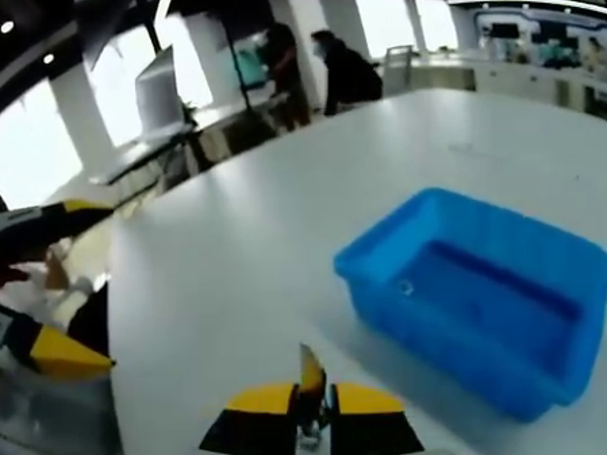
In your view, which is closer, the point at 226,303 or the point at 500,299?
the point at 500,299

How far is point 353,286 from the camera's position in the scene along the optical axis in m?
0.18

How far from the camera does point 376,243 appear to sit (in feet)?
0.67

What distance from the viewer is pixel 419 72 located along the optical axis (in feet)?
9.59

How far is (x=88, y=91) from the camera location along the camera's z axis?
2790 millimetres

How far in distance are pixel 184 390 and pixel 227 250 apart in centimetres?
18.3

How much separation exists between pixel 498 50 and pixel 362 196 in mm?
4957

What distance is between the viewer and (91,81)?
2.76 metres

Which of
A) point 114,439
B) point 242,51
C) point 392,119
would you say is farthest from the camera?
point 242,51

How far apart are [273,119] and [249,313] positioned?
216.1 cm

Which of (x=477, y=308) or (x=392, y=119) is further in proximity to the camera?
(x=392, y=119)

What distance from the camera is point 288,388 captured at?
0.09 meters

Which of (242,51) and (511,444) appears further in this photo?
(242,51)

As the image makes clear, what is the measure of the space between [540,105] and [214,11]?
1754 mm

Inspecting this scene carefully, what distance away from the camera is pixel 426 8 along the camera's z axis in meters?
3.80

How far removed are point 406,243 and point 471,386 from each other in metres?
0.12

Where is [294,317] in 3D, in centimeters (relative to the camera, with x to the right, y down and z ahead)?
(-0.8, 7.4, 22.5)

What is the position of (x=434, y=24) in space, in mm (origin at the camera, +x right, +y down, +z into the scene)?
(2410, -3860, 3985)

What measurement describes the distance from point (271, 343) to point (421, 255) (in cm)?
14.7

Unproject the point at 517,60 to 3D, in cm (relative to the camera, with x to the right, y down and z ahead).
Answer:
(327.8, -268.1, 296.2)

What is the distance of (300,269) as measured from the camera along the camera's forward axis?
0.27 metres

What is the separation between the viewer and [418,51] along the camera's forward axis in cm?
419.8

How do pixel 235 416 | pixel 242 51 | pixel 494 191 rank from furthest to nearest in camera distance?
1. pixel 242 51
2. pixel 494 191
3. pixel 235 416
